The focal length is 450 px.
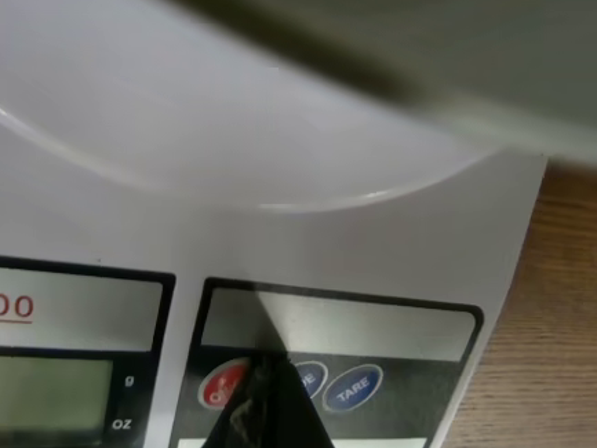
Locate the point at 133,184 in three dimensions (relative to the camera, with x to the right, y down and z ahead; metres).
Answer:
(-0.028, -0.007, 0.076)

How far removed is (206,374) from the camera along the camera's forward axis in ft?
0.299

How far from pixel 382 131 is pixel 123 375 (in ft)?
0.226

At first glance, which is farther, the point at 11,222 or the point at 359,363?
the point at 359,363

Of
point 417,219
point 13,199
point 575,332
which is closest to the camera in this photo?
point 13,199

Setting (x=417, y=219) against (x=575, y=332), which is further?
(x=575, y=332)

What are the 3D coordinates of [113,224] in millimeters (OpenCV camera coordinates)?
(-32, 0, 76)

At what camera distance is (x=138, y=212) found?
77mm

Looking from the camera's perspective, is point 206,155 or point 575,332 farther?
point 575,332

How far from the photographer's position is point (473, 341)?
11.1 centimetres

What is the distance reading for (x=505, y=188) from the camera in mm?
101

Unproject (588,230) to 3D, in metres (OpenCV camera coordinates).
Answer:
(0.093, 0.002, 0.147)

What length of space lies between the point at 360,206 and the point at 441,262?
25 mm

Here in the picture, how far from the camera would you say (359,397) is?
10.6cm

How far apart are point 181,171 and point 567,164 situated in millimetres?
119

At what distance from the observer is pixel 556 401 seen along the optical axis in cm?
15.9

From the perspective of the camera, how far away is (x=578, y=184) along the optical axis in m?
0.142

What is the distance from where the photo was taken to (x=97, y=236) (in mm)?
76

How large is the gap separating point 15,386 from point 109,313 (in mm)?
22

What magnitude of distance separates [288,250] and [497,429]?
4.46 inches

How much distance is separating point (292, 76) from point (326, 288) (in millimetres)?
43

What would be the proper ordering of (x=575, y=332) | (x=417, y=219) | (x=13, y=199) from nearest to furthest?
(x=13, y=199), (x=417, y=219), (x=575, y=332)

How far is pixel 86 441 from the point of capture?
3.43 inches
